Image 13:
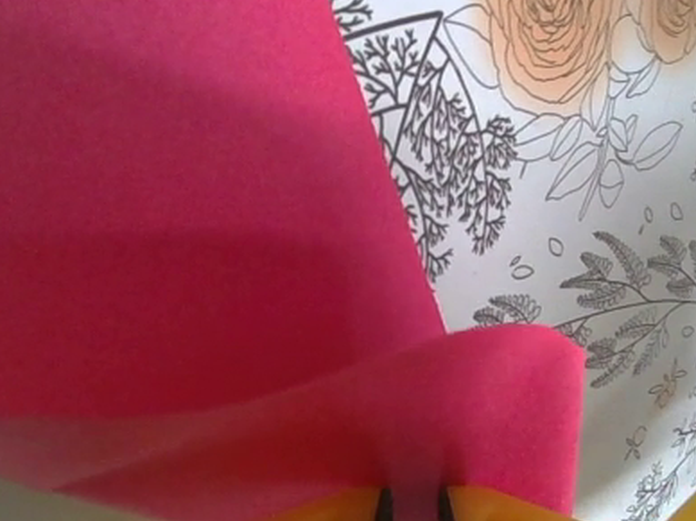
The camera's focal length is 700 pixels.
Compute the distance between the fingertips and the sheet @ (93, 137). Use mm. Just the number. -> 62
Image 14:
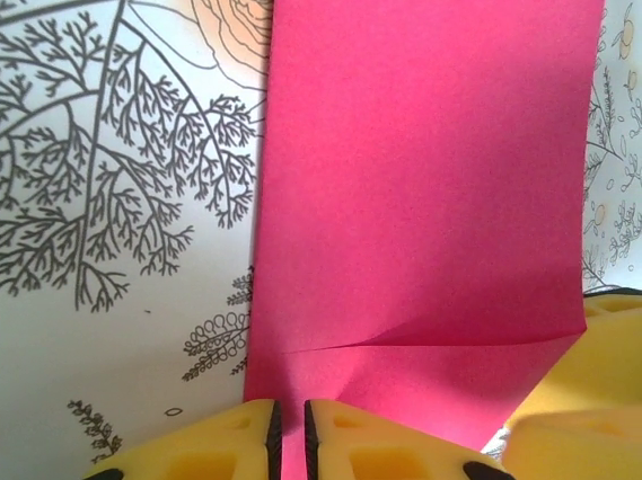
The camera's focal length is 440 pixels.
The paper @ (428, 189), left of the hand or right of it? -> right
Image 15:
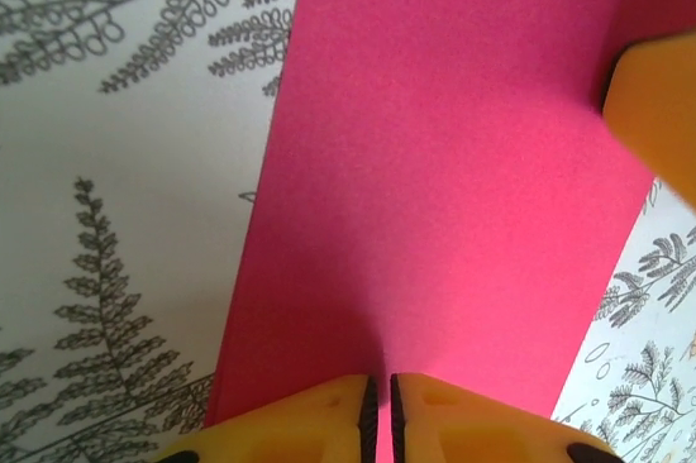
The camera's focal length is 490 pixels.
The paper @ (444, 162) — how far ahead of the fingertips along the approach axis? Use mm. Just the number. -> 11
